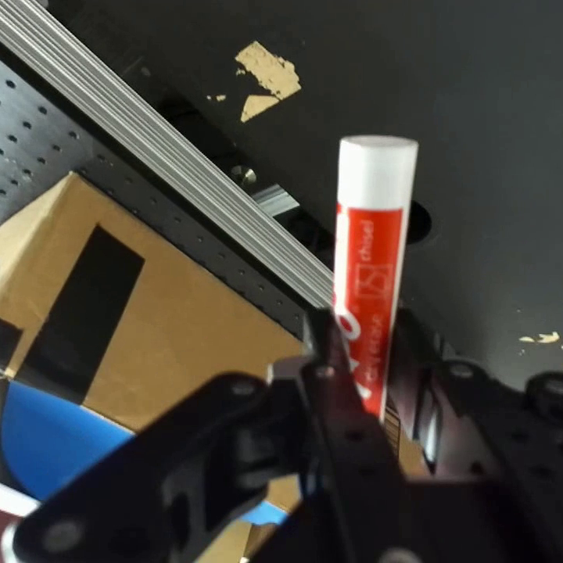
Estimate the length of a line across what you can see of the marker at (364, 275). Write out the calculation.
Real span ~ 1.7 cm
Edges: (334, 272), (400, 280)
Apparent span = sqrt((400 - 334)**2 + (280 - 272)**2) = 66 px
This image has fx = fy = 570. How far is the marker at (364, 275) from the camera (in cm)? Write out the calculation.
Distance from the camera = focal length * real span / apparent span = 570 * 1.7 / 66 = 14.7 cm
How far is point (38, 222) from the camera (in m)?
0.419
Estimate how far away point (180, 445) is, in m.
0.101
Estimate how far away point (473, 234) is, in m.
0.533
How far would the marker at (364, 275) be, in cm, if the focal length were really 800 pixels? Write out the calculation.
Distance from the camera = focal length * real span / apparent span = 800 * 1.7 / 66 = 20.6 cm
